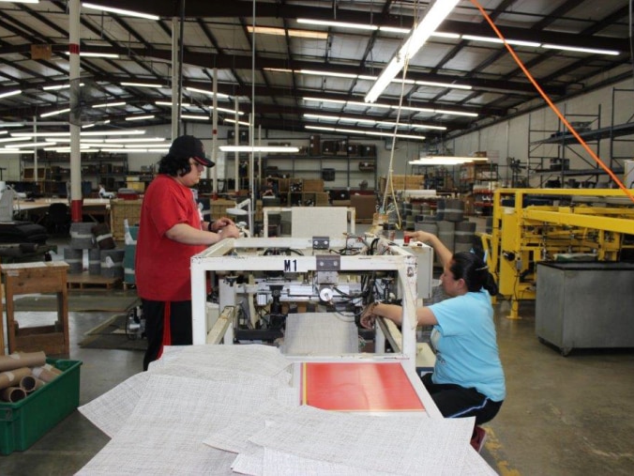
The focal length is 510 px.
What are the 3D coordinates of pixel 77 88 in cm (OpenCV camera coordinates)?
(-274, -170, 580)

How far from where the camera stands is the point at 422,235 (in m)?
2.90

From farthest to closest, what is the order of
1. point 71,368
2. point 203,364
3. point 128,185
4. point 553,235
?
point 128,185 > point 553,235 > point 71,368 > point 203,364

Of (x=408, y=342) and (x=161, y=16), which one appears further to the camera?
(x=161, y=16)

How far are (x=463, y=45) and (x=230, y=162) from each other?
1319 cm

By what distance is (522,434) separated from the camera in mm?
3089

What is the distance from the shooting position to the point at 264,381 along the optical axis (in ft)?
4.20

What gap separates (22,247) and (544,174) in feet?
36.2

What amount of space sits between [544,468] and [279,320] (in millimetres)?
1598

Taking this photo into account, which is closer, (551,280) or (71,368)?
(71,368)

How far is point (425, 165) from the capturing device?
21.6 metres

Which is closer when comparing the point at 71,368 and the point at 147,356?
the point at 147,356

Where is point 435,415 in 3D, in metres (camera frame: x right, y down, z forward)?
(0.30, 0.45, 1.31)

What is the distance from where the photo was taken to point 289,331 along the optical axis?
262cm

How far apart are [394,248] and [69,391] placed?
7.56 ft

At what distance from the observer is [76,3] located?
6.36 metres

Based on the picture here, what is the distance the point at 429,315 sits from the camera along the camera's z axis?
86.5 inches

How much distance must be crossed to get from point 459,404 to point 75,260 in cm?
648

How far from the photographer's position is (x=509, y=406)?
3.51 meters

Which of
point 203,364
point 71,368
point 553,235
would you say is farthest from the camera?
point 553,235

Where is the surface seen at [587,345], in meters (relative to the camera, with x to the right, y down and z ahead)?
(2.38, 0.94, 4.53)

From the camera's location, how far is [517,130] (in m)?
15.2

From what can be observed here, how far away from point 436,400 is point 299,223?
8.01 feet
